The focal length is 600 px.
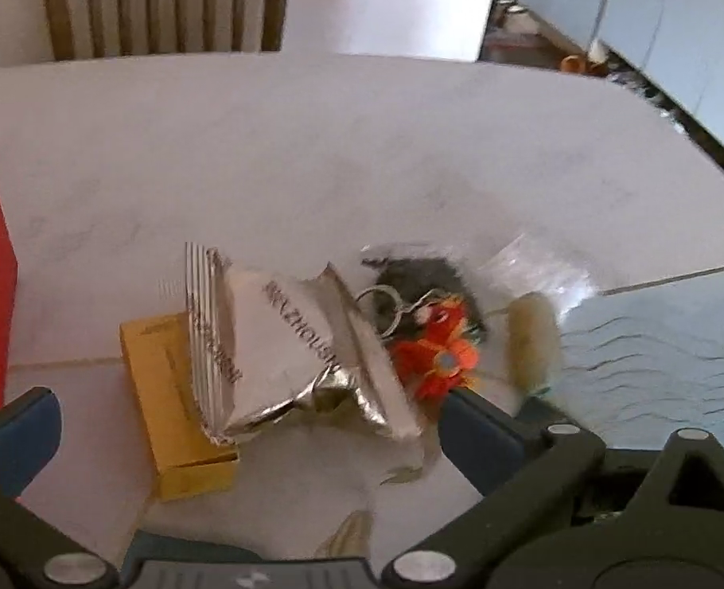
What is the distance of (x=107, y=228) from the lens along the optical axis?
1.011ft

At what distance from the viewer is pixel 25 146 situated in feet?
1.13

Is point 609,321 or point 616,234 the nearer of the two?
point 609,321

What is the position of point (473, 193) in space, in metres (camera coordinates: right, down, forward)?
(0.076, -0.066, 0.391)

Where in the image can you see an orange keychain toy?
[441,349]

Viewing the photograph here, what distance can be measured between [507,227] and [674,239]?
0.479 feet

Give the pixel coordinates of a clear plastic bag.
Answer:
(536, 270)

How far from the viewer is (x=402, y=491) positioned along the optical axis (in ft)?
0.79

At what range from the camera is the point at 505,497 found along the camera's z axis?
0.08m

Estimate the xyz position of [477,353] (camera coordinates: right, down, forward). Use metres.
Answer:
(0.059, 0.030, 0.298)

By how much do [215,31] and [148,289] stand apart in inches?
35.12

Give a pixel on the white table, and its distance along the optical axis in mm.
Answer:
(337,134), 408 mm

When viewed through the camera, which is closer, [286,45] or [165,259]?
[165,259]

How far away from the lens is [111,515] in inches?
8.14

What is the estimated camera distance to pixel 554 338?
28.2 cm

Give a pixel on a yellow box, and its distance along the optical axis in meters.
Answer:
(178, 421), 0.207 meters

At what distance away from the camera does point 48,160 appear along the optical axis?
0.34m

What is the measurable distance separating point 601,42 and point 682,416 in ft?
8.38

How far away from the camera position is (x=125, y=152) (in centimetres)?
35.6

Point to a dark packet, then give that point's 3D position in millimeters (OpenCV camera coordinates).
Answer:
[425,278], at (33, -8, 306)

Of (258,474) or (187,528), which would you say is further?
(258,474)

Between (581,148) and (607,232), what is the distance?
0.343ft

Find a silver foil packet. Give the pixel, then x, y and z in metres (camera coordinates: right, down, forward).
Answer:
[297,349], at (-0.024, 0.021, 0.226)
